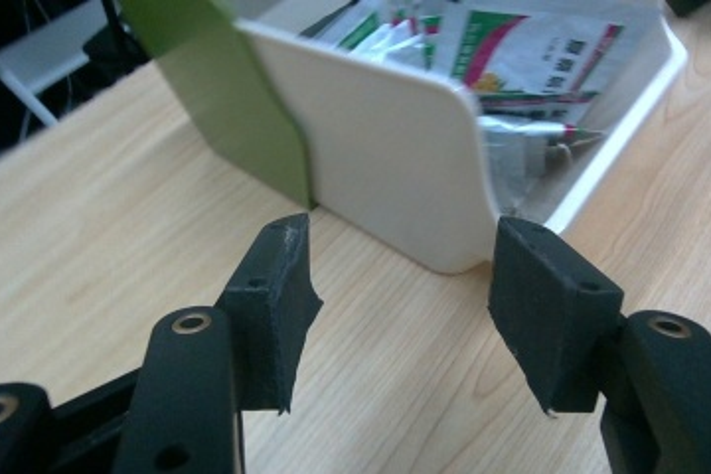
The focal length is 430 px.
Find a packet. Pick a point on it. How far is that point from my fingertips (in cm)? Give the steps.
Where the fingertips would meet: at (402, 261), depth ≈ 11.2 cm
Packet: at (536, 52), depth ≈ 19.5 cm
Forward = object depth − fingertip depth = 19.5 − 11.2 = 8.3 cm
Right of the fingertips ≈ 6.9 cm
Down from the fingertips ≈ -9.1 cm
Straight-line distance = √(forward² + right² + down²) = √(8.3² + 6.9² + (-9.1)²) = 14.1 cm
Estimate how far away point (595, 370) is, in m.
0.08
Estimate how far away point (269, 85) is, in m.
0.18
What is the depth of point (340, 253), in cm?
23.1
